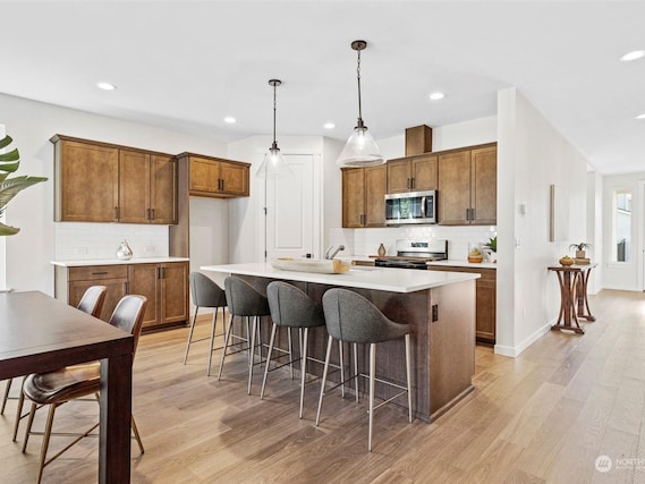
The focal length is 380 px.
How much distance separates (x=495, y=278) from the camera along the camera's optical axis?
4.10 metres

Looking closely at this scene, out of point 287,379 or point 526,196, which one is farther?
point 526,196

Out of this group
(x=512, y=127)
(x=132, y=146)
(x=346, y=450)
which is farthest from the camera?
(x=132, y=146)

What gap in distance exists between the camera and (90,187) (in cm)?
447

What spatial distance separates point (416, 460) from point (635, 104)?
15.4 feet

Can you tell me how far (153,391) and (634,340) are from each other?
5109 millimetres

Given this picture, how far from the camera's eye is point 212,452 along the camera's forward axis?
7.05 ft

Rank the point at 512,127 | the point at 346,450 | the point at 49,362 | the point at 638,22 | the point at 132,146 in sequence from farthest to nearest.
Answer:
the point at 132,146, the point at 512,127, the point at 638,22, the point at 346,450, the point at 49,362

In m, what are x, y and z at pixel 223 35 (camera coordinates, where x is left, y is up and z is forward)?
(0.76, 1.59, 2.93)

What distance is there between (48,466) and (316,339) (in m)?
1.90

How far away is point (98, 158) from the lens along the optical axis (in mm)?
4525

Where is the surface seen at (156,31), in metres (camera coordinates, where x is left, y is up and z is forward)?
(1.25, 1.59, 2.85)

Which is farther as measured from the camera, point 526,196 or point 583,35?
point 526,196

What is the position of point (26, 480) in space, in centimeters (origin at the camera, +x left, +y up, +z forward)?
(148, -119, 188)

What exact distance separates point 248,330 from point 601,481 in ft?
8.88

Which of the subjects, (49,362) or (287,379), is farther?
(287,379)

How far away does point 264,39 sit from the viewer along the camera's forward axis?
2.98 meters

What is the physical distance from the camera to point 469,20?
2.73 m

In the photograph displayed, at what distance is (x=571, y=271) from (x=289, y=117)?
13.4ft

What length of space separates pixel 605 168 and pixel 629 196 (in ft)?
3.85

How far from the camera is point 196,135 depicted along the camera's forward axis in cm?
571

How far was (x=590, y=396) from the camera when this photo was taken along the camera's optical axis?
115 inches

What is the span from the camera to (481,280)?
14.0 feet
